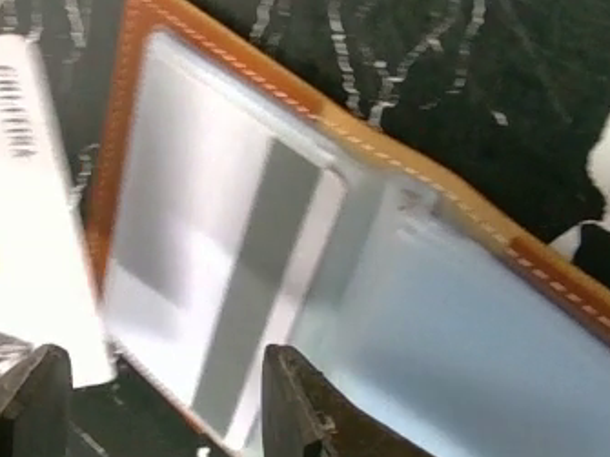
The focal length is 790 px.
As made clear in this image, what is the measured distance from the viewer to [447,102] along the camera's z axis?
0.142 m

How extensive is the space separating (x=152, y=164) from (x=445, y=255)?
75 millimetres

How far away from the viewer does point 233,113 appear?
6.35 inches

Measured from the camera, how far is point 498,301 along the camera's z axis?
0.137 meters

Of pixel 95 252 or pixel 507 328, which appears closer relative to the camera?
pixel 507 328

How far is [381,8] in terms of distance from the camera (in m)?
0.144

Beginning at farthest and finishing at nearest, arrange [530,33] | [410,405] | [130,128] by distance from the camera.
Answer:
[130,128]
[410,405]
[530,33]

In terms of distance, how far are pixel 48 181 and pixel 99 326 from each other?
1.51 inches

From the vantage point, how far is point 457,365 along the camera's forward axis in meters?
0.146

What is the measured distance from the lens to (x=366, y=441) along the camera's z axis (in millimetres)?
94

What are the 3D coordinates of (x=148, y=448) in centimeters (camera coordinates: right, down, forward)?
(-5.1, 7.1, 24.7)

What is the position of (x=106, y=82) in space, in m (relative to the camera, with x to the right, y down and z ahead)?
(-0.051, -0.037, 0.198)

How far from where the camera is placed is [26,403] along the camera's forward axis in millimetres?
107

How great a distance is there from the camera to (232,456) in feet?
0.716

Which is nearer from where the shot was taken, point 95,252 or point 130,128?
point 130,128

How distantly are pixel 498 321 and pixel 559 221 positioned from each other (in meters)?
0.019

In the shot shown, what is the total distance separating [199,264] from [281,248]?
27 mm

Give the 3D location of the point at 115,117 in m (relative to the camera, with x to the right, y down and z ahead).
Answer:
(-0.047, -0.027, 0.190)

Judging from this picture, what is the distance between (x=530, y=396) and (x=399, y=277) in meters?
0.030

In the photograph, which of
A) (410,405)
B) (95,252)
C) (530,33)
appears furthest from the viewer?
(95,252)

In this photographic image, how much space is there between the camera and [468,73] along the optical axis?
0.137 metres

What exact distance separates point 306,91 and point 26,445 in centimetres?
8.4

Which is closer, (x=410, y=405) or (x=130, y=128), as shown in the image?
(x=410, y=405)
